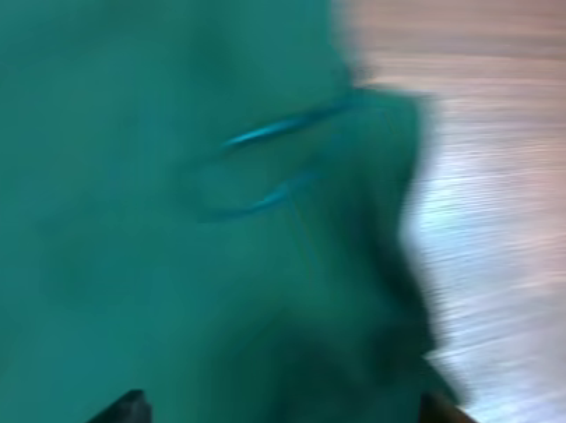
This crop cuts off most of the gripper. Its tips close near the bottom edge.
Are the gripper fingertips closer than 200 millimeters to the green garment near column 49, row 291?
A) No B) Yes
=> B
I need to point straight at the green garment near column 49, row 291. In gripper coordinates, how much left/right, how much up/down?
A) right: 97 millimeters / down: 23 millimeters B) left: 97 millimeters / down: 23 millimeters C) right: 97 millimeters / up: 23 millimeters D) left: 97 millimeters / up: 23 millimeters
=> B
